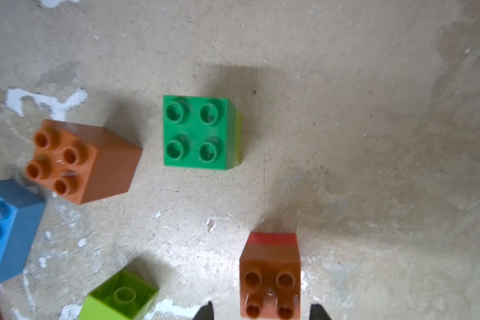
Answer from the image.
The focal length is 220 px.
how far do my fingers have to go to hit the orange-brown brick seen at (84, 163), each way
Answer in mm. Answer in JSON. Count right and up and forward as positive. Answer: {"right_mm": -90, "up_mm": 50, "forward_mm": 44}
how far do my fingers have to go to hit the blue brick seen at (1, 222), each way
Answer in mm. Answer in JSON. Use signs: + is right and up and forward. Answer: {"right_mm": -172, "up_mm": 6, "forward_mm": 59}
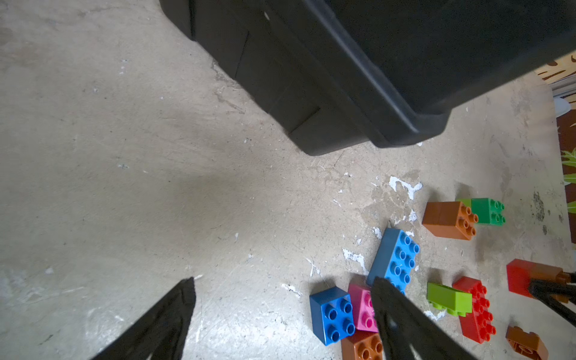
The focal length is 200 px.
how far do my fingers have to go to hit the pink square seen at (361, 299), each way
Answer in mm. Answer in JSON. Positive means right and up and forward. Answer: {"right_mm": 69, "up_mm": -90, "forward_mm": 56}
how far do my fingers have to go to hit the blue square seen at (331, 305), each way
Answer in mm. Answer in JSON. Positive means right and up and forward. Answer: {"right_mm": 39, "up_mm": -83, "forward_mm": 46}
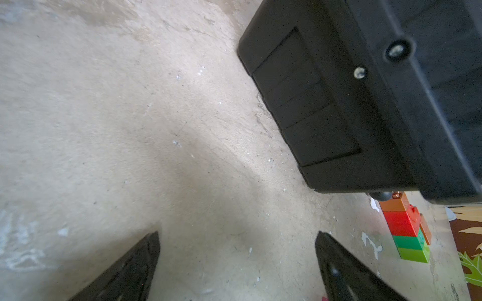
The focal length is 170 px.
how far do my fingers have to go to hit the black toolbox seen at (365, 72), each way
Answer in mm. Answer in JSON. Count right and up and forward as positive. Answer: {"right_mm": 81, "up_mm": 79, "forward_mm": 55}
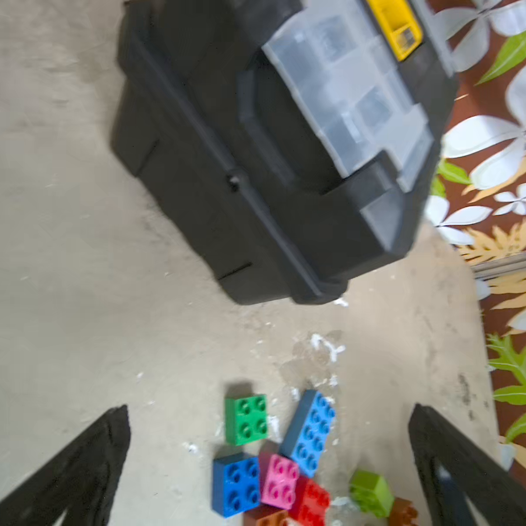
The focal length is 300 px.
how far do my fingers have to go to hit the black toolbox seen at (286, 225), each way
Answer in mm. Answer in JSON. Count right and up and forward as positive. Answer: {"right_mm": 8, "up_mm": 22, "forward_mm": 111}
